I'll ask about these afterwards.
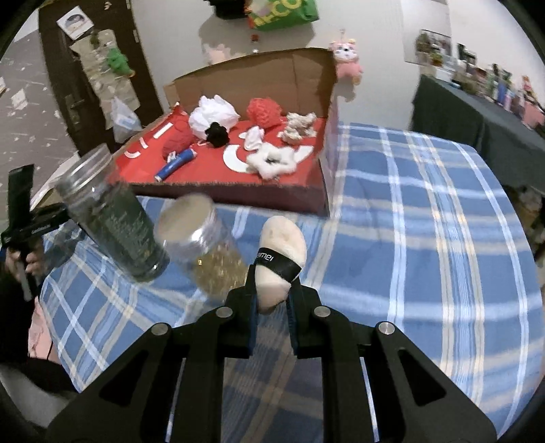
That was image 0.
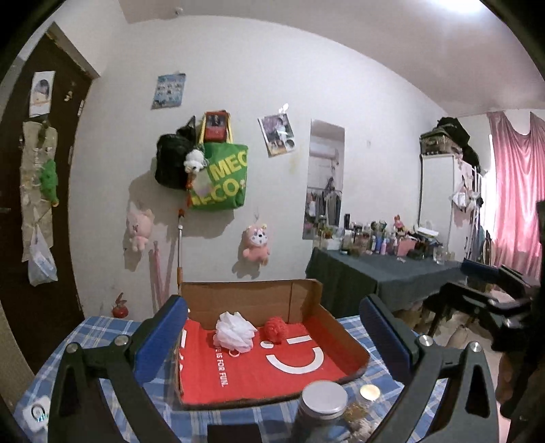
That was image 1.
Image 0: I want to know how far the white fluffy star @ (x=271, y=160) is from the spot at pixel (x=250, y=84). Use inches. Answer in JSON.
{"estimate_in": 8.5}
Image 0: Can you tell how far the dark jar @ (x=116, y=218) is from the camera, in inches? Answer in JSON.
{"estimate_in": 5.2}
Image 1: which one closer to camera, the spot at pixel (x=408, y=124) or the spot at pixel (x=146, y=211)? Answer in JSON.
{"estimate": "spot at pixel (x=146, y=211)"}
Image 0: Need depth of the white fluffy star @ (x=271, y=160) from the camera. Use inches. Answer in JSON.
{"estimate_in": 10.2}
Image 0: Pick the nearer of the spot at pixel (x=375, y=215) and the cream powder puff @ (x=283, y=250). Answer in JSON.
{"estimate": "cream powder puff @ (x=283, y=250)"}
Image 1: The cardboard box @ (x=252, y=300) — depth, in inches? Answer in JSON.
{"estimate_in": 20.3}
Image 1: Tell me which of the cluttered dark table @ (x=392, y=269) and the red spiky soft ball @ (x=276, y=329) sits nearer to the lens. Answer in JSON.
{"estimate": "red spiky soft ball"}
